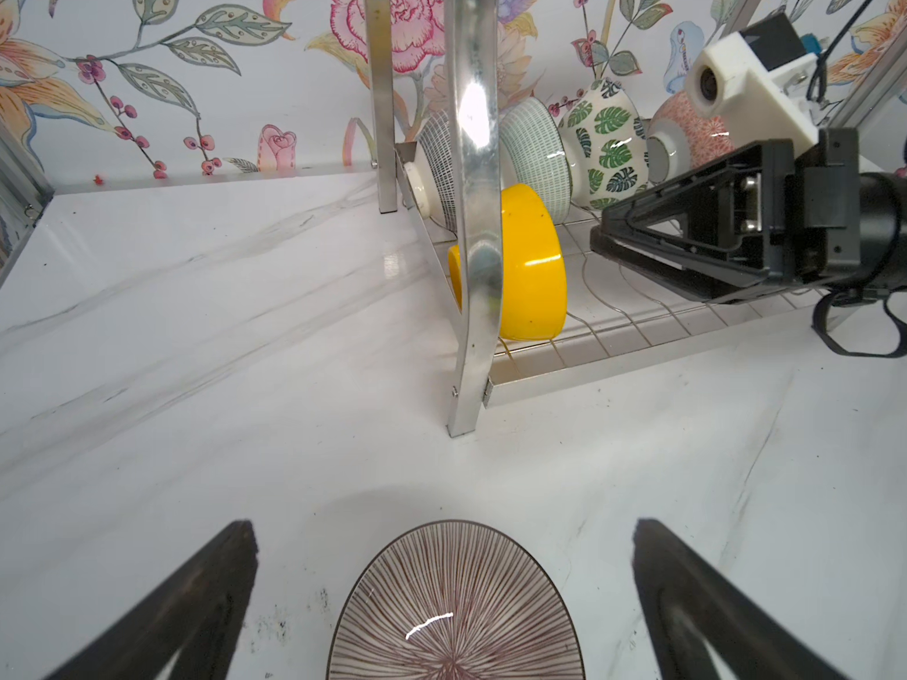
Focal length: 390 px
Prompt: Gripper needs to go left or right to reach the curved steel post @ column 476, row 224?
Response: right

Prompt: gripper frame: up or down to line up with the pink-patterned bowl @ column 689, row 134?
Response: up

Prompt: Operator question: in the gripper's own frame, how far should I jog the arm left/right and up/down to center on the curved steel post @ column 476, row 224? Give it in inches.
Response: 0.6 to the right, 1.7 up

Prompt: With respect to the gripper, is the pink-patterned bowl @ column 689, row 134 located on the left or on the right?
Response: right

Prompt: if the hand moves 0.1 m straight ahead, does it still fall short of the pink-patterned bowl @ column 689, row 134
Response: yes

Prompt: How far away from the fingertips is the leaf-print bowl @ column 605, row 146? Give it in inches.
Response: 13.8

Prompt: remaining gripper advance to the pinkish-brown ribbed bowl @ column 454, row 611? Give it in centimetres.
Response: 6.9

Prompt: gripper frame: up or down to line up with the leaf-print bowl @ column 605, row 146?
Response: up

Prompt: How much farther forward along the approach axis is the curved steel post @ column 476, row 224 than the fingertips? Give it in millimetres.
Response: 118

